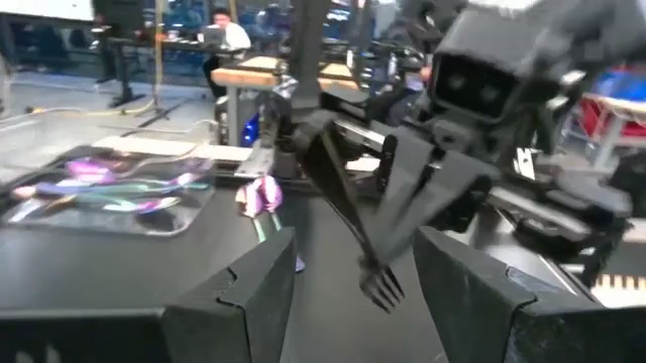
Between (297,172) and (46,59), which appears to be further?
(46,59)

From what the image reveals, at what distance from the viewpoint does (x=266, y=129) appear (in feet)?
1.71

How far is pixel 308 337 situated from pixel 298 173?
0.29 m

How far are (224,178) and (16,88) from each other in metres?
4.64

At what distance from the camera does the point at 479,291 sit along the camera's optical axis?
0.07 meters

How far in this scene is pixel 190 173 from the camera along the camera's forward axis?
0.49m

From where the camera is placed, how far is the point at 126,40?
125.06 inches

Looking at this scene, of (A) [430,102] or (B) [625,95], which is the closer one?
(A) [430,102]

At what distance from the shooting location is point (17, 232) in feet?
1.23

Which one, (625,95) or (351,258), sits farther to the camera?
(625,95)

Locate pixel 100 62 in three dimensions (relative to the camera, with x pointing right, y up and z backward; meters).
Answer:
(-2.652, 1.442, -3.797)

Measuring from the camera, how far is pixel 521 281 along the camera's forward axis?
0.221ft

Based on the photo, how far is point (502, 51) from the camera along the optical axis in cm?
16.4

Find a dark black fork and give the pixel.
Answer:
[356,228]

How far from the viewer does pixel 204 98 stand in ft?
11.94

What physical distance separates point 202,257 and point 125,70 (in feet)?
13.39

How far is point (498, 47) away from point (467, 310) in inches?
5.71

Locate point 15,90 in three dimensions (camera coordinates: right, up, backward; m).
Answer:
(-3.403, 1.036, -3.550)
